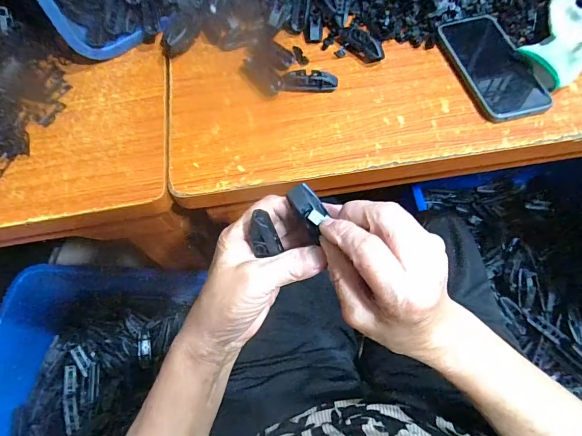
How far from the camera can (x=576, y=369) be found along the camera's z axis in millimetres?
630

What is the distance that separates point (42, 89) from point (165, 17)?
19.2 cm

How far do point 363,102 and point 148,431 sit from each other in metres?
0.405

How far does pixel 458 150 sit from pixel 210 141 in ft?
0.941

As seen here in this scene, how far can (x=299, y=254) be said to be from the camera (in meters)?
0.281

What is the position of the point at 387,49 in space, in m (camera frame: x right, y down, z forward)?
(0.131, -0.229, 0.494)

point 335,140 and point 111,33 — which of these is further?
point 111,33

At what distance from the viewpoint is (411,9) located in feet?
1.648

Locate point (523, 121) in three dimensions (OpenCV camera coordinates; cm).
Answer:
(27.0, -11.2, 42.4)

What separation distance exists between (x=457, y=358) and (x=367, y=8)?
48.2 cm

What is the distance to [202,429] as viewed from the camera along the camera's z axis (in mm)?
299

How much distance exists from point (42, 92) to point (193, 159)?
0.249 metres

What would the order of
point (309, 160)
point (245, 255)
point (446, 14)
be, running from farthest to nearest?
1. point (446, 14)
2. point (309, 160)
3. point (245, 255)

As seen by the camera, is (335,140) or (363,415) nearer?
(363,415)

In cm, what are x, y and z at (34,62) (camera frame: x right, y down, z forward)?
(-36.2, -21.9, 51.5)

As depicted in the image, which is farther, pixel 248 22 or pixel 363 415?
pixel 248 22

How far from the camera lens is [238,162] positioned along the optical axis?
1.383 ft

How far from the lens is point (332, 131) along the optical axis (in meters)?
0.432

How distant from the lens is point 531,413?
279mm

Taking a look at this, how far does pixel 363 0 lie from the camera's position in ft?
1.774

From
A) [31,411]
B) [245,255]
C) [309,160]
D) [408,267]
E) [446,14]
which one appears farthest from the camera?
[31,411]

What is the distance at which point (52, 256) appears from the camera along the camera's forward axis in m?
1.044

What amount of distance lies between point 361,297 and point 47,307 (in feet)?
2.373
